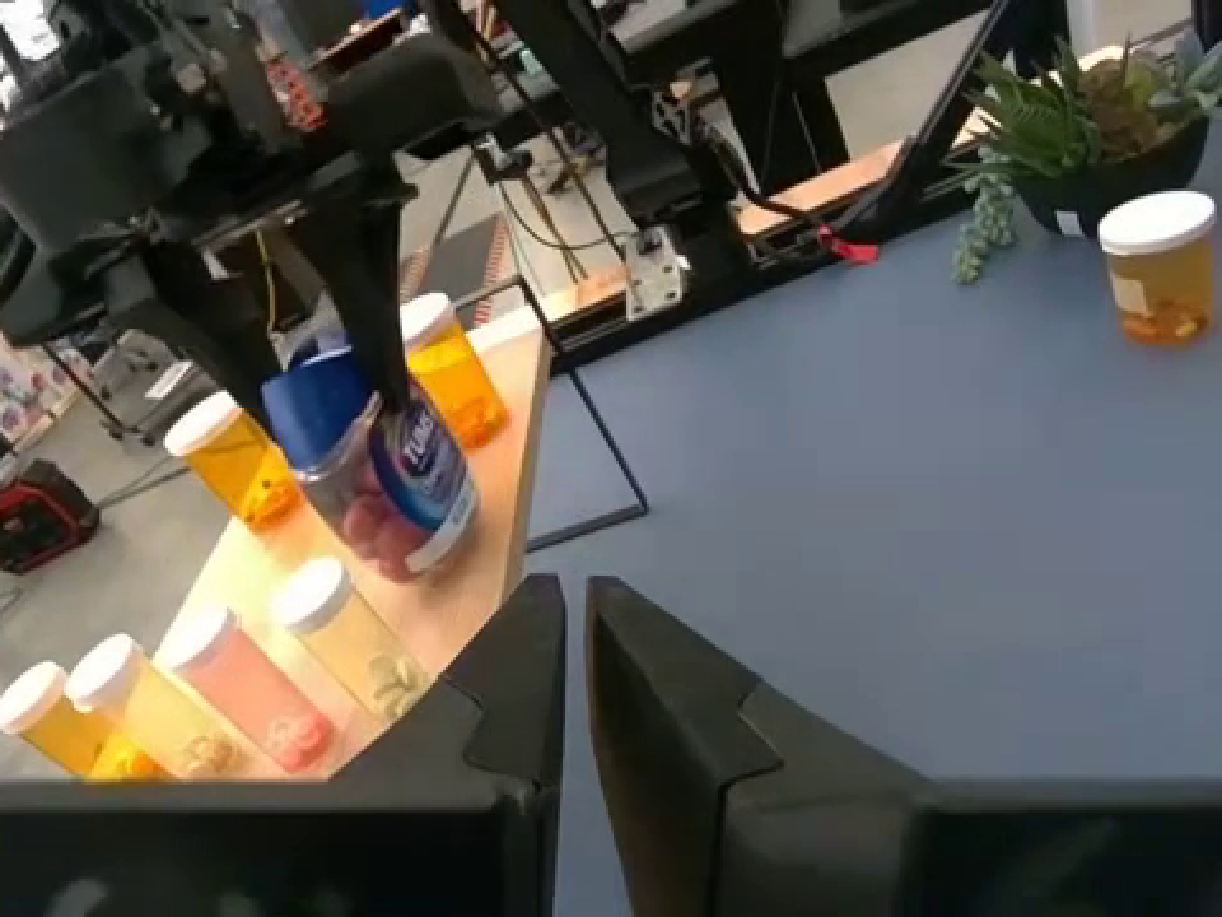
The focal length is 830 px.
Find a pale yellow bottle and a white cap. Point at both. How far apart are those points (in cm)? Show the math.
Pale yellow bottle: at (324, 612), depth ≈ 23.9 cm
White cap: at (1167, 217), depth ≈ 39.9 cm
Offset in the image plane ≈ 41.2 cm
Depth offset = 39.9 - 23.9 = 16.0 cm
Distance = √(offset in the image plane² + depth offset²) = √(41.2² + 16.0²) = 44.2 cm
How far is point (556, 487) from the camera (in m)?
0.606
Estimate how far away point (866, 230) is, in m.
0.628
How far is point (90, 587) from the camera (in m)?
3.167
